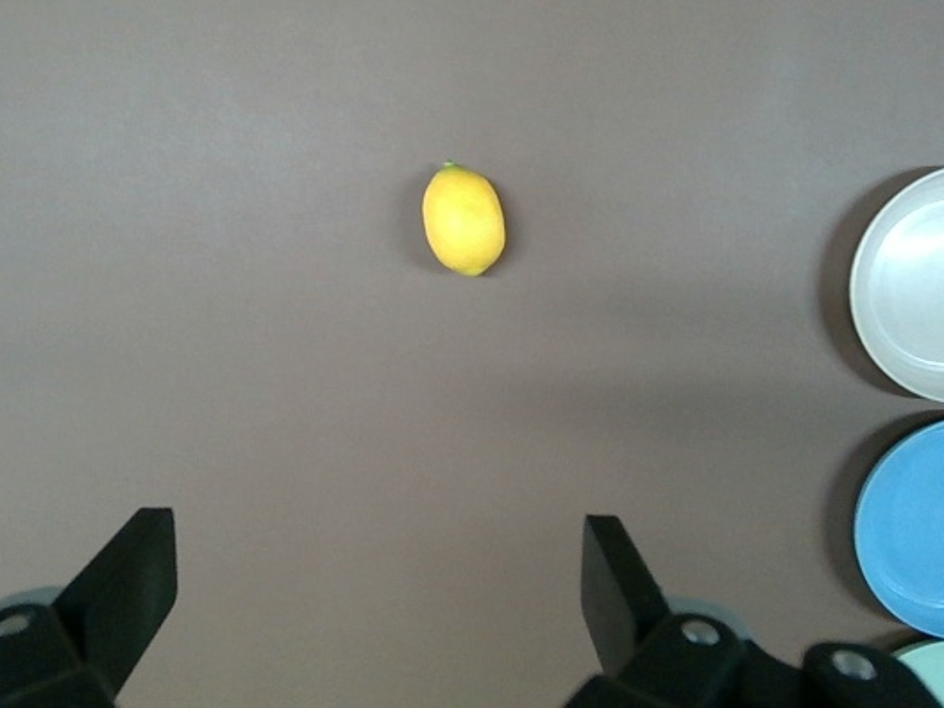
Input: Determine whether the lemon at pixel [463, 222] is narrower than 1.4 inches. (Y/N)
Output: N.
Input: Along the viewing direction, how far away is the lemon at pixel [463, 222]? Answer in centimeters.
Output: I'd say 53.1 centimeters.
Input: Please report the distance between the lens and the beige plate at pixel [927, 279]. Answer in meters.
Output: The depth is 0.575 meters.
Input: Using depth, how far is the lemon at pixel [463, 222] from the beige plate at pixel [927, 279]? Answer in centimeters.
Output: 39.5 centimeters
